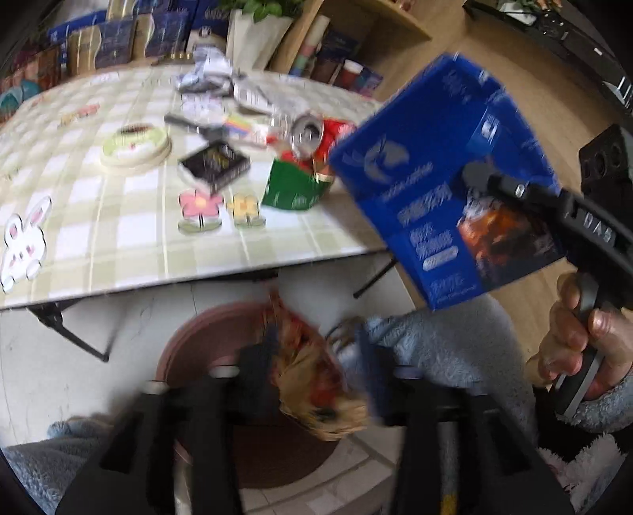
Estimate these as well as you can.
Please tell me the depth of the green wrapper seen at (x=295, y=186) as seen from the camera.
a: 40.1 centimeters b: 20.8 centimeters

b

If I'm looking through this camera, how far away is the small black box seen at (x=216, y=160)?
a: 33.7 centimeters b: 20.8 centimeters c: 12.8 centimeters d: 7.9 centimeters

b

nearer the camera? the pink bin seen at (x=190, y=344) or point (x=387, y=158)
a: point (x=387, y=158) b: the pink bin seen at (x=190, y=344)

a

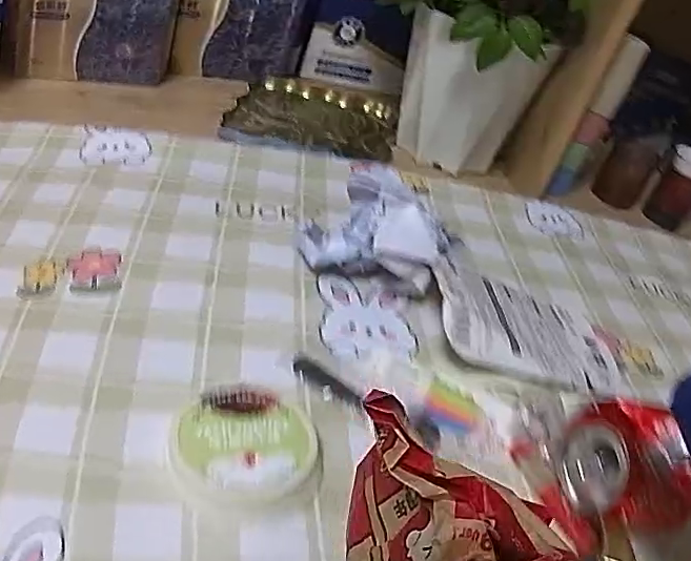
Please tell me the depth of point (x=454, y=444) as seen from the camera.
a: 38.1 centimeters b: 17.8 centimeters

a

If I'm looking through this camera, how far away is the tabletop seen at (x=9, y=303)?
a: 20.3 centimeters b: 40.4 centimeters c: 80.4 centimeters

b

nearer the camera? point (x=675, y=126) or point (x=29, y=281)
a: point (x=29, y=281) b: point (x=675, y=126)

a

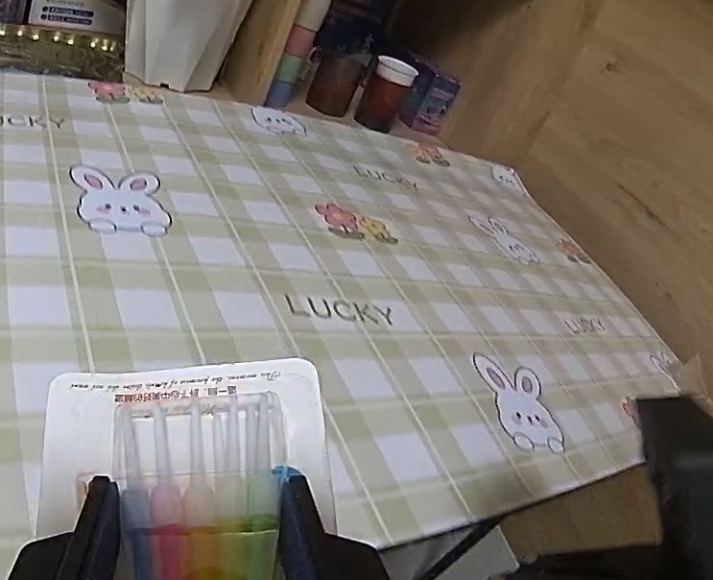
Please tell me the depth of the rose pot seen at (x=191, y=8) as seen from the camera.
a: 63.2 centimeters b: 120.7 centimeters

a

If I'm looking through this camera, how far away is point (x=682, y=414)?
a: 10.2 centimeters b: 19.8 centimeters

b

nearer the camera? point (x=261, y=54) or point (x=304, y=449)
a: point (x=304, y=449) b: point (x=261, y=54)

a

